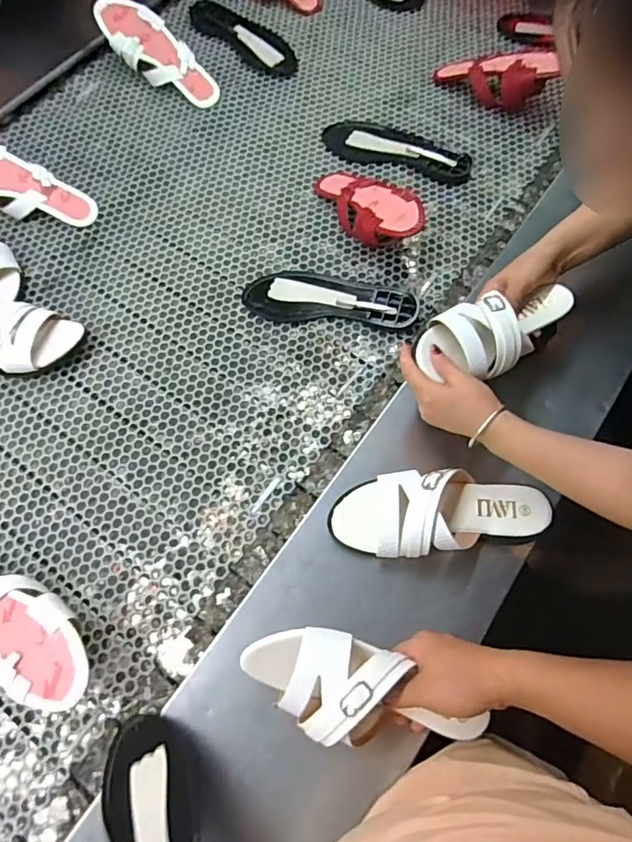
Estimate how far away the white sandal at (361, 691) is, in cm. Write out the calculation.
Edge pixels: (244, 649), (477, 738)
Actual size ~ 24.0 cm
Size in pixels = sqrt((477 - 244)**2 + (738 - 649)**2) = 249 px
Focal length ~ 510 px
Distance from the camera = focal length * actual size / size in pixels = 510 * 24.0 / 249 = 49.2 cm
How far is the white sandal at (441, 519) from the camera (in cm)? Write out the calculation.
Edge pixels: (328, 525), (549, 500)
Actual size ~ 25.3 cm
Size in pixels = sqrt((549 - 328)**2 + (525 - 500)**2) = 222 px
Distance from the camera = focal length * actual size / size in pixels = 510 * 25.3 / 222 = 58.1 cm
